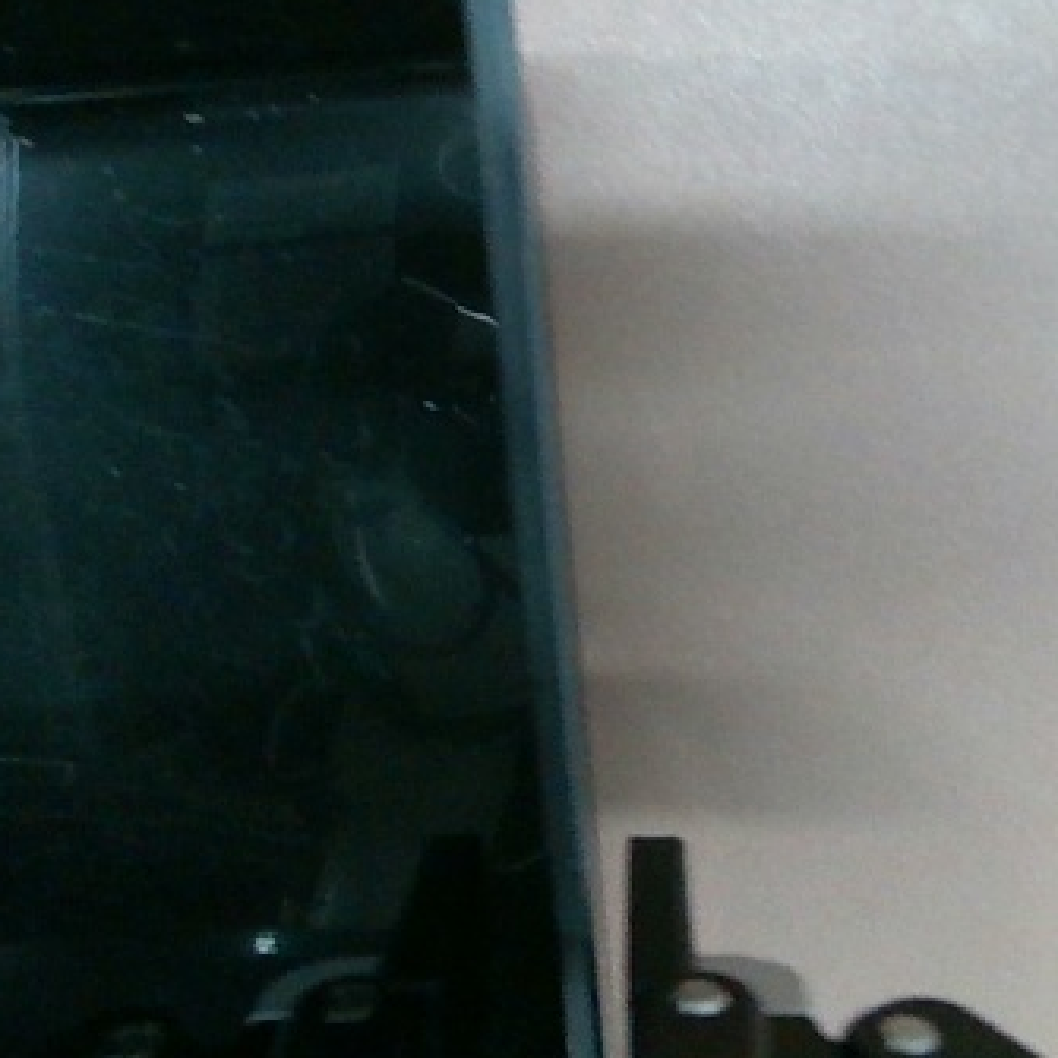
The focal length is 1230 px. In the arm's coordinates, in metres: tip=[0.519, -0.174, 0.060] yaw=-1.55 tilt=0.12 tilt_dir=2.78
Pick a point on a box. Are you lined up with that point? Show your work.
Box: pixel (30, 484)
Spot straight below the gripper: (588, 711)
Error right in the picture ≈ -0.091 m
Error up in the picture ≈ 0.046 m
Picture right, in the arm's axes = (cos(yaw), sin(yaw)) = (cos(-1.55), sin(-1.55)) = (0.021, -1.000)
Picture up, in the arm's axes = (-sin(yaw), cos(yaw)) = (1.000, 0.021)
Move = error right × picture right + error up × picture up = -0.091 × (0.021, -1.000) + 0.046 × (1.000, 0.021) = (0.044, 0.092) m
Goal = tip + move = (0.519, -0.174) + (0.044, 0.092) = (0.563, -0.082) m
Length of the move = √(0.044² + 0.092²) = 0.102 m
Lined up (within 0.02 m)? 0.102 ≥ 0.02, so no
